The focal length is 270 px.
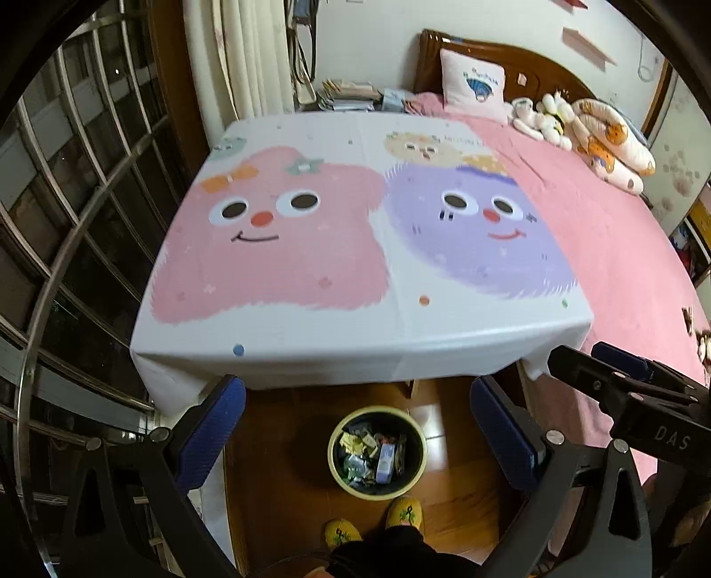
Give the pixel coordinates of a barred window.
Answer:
(80, 213)

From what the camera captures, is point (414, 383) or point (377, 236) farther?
point (414, 383)

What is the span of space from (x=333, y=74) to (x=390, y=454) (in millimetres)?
1676

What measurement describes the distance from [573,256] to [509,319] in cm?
50.8

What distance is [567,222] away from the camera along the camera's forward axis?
25.45 inches

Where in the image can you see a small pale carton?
(385, 463)

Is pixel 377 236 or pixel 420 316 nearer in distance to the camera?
pixel 420 316

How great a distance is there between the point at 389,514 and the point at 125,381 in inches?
32.07

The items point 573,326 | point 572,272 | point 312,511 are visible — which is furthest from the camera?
point 312,511

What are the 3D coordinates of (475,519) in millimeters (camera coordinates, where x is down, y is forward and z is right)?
(754, 650, 414)

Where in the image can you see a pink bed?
[613, 248]

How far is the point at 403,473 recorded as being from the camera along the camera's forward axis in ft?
2.039

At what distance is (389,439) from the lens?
2.287 ft

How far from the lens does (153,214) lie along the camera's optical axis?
550mm

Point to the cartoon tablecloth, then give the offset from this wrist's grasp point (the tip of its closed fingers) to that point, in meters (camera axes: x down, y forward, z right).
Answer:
(355, 231), offset (-0.127, 0.231, 0.001)

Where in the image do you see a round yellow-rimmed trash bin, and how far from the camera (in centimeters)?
(333, 437), 58.7 centimeters

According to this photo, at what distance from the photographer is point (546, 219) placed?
2.081 feet

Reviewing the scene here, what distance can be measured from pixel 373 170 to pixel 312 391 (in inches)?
27.99

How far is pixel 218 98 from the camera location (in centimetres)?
52.1

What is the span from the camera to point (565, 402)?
0.452m

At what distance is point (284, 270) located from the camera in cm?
32.4

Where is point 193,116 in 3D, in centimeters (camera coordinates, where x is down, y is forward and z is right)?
(-56.0, 58.7, -49.2)
